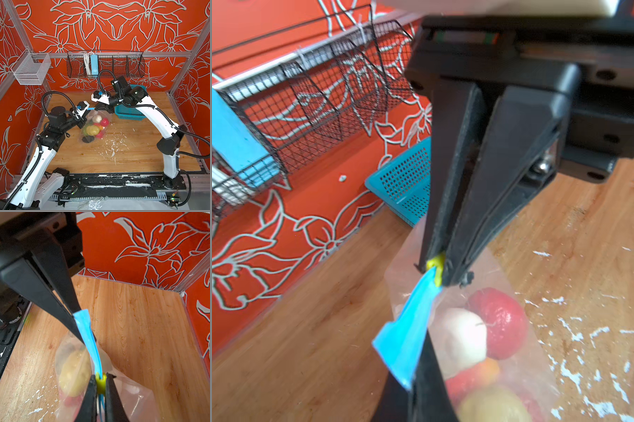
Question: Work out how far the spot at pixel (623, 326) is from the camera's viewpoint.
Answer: The depth is 37.0 cm.

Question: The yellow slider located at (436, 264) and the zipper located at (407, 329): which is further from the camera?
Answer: The yellow slider.

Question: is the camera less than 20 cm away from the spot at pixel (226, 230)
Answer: No

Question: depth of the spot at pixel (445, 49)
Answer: 9.7 cm, roughly.

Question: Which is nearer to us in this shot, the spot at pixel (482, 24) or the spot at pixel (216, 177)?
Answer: The spot at pixel (482, 24) sits closer.

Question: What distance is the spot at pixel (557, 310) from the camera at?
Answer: About 40.5 cm.

